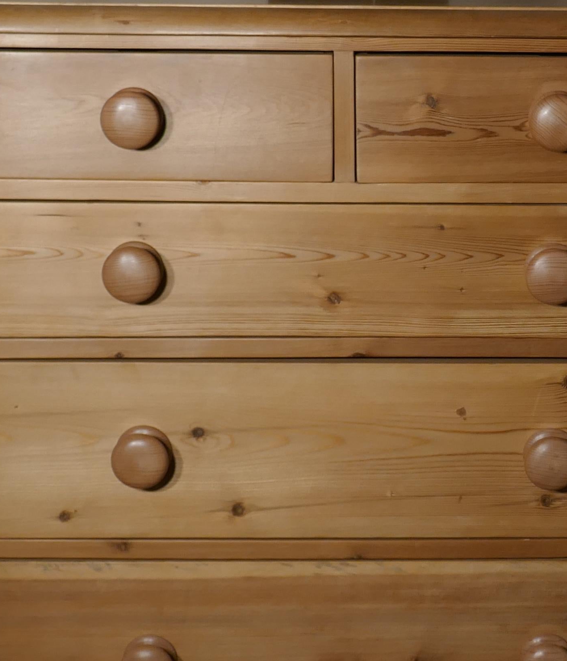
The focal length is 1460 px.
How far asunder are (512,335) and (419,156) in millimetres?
243

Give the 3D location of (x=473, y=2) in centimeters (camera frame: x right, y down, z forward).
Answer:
(23, -39, 171)

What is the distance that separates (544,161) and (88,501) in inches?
27.1

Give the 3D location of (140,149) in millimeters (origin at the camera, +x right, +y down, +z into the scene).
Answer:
(-166, -211, 1698)

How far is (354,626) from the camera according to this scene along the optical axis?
182 centimetres

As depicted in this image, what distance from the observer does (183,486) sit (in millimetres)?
1798

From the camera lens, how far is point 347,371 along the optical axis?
1.75m

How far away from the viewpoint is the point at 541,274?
66.5 inches

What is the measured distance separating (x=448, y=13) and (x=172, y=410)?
0.58 meters

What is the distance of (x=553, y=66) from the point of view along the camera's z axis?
65.1 inches

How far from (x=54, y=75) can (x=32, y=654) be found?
717 millimetres

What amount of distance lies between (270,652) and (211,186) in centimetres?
59

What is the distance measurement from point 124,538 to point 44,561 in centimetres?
10

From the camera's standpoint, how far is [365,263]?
171cm

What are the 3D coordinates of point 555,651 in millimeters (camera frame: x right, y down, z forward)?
(334, 394, 1794)

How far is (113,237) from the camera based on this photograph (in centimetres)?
173

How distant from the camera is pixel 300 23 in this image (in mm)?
1640

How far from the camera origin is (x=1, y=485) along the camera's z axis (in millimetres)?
1809
